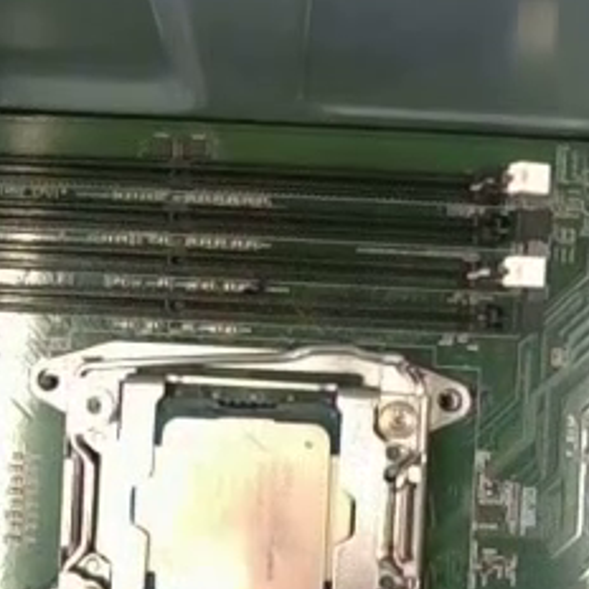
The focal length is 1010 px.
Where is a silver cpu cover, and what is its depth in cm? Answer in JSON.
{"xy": [242, 521], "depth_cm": 22.9}
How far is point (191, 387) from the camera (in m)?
0.235
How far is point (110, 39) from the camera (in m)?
0.194
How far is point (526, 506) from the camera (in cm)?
23.6
